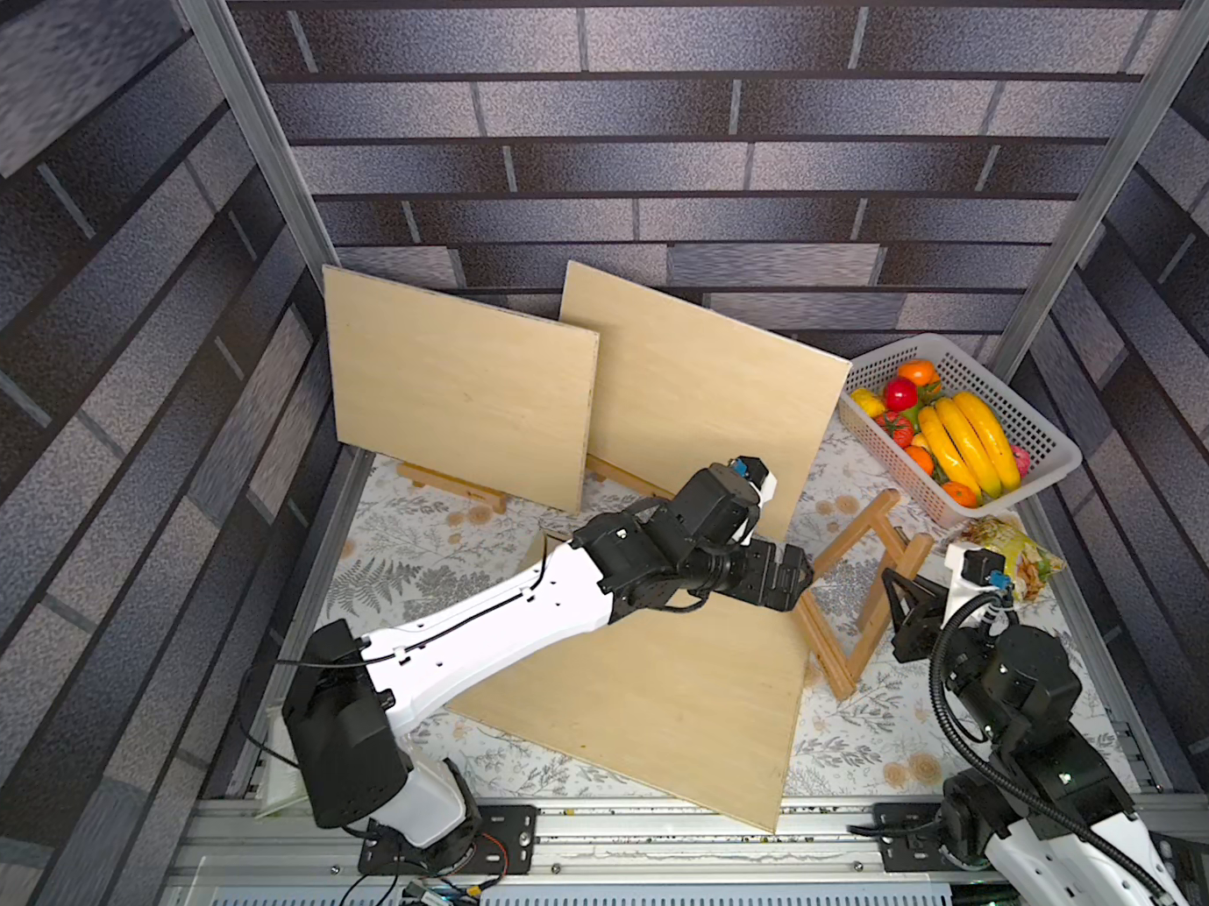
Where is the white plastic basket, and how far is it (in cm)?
(949, 429), 105.3 cm
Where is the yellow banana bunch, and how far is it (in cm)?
(965, 435), 103.5 cm
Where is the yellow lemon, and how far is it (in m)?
(864, 395), 1.125 m
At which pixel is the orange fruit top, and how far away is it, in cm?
(922, 372), 113.0 cm
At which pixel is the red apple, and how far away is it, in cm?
(901, 392), 107.1 cm
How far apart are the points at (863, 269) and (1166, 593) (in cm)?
64.1
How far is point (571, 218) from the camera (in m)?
1.008
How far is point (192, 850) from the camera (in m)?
0.762
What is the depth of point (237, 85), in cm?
81.3
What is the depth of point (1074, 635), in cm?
93.8
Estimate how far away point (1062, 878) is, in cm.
60.2
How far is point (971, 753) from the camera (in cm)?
53.4
